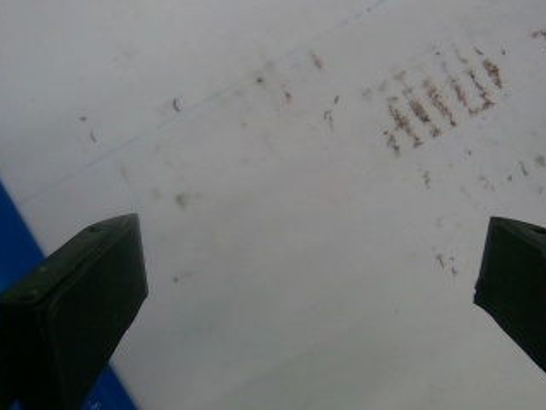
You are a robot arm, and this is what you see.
Determine the distance from the point at x=164, y=385 to the point at x=151, y=45.
(A) 0.792 m
(B) 1.646 m
(C) 0.184 m
(D) 0.381 m
Answer:
(C)
Who's closer to the camera, the point at x=533, y=272 or the point at x=246, y=378?
(A) the point at x=246, y=378
(B) the point at x=533, y=272
Answer:
(B)
camera to the point at x=524, y=163 distance pls
(A) 0.062 m
(B) 0.358 m
(C) 0.112 m
(D) 0.200 m
Answer:
(D)
Which sits in front relative to the camera, the point at x=4, y=301 or the point at x=164, y=385?
(A) the point at x=164, y=385
(B) the point at x=4, y=301
Answer:
(B)
How far is the point at x=246, y=378 away from the point at x=533, y=272?
(A) 0.080 m
(B) 0.164 m
Answer:
(B)
